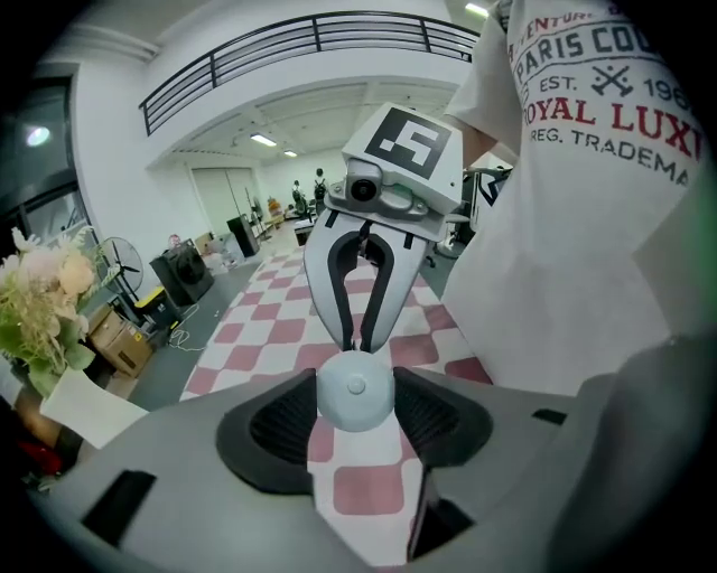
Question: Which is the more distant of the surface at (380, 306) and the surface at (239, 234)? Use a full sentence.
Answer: As for the surface at (380, 306) and the surface at (239, 234), the farther away is the surface at (239, 234).

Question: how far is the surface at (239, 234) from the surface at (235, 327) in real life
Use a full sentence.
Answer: The distance from the surface at (235, 327) to the surface at (239, 234) is 160.3 in.

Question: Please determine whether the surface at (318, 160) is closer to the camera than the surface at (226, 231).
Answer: No.

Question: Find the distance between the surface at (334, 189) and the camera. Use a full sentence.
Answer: From the viewpoint of this photo, the surface at (334, 189) is 4.8 in away.

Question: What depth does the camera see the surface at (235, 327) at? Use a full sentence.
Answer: The picture puts the surface at (235, 327) at a depth of 15.5 in.

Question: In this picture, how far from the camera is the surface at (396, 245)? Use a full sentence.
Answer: The camera sees the surface at (396, 245) at a depth of 4.9 in.

